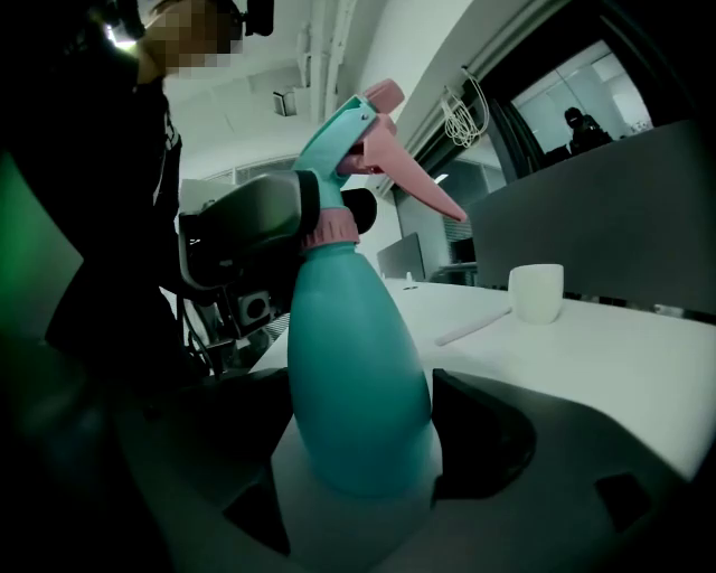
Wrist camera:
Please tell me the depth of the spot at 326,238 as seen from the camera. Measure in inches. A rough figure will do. Depth: 3 inches.
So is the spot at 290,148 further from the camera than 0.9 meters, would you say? Yep.
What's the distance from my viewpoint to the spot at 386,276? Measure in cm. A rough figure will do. 141 centimeters or so.
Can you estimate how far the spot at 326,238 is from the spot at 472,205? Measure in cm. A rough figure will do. The distance is about 50 centimeters.
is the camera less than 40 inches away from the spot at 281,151 Nope.
